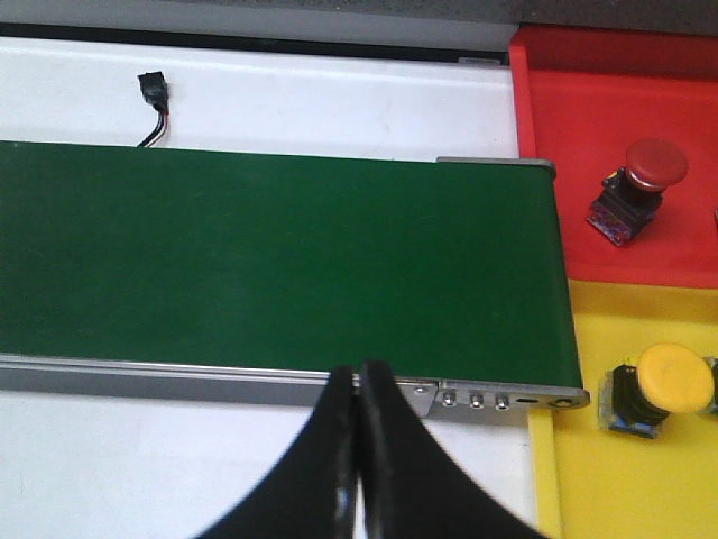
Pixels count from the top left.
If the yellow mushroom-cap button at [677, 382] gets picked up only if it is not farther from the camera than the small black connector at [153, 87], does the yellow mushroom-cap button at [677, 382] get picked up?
yes

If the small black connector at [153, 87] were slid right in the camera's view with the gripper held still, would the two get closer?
yes

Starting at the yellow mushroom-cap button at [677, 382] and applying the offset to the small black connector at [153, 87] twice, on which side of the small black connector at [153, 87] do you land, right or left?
left

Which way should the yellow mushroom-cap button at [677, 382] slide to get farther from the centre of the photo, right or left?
right

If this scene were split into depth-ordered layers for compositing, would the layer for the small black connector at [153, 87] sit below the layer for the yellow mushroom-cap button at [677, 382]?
yes

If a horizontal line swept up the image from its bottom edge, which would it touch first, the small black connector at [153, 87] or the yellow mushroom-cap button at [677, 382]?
the yellow mushroom-cap button

